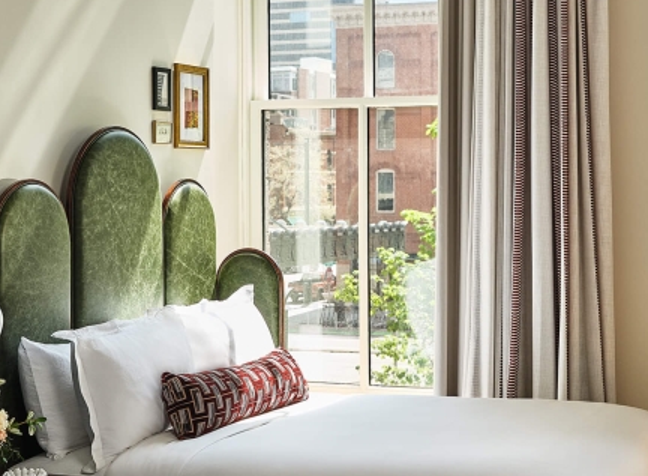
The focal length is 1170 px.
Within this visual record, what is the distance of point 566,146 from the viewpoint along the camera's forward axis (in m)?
4.80

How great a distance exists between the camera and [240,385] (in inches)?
165

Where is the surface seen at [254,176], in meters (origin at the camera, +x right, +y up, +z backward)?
(-0.33, 0.29, -5.76)

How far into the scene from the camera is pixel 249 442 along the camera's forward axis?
378cm

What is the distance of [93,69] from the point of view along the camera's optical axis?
461 cm

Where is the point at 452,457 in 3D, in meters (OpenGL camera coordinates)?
(0.38, -0.66, -3.45)

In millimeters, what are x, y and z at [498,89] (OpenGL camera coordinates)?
(742, 627, -4978)

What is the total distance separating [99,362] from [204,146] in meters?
1.71

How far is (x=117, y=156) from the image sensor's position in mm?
4632

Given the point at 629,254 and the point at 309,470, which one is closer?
the point at 309,470

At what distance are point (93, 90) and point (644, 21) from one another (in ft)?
7.34

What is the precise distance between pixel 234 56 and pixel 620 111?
188 centimetres

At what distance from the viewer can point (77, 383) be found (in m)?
3.94

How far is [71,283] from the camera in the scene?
437 centimetres

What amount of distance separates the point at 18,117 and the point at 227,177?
1566 mm

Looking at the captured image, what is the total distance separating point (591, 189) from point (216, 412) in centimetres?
185

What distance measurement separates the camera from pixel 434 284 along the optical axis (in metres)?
5.37

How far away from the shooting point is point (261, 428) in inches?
159

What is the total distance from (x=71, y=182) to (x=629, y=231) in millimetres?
2258

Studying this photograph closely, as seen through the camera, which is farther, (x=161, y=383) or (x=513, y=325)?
(x=513, y=325)
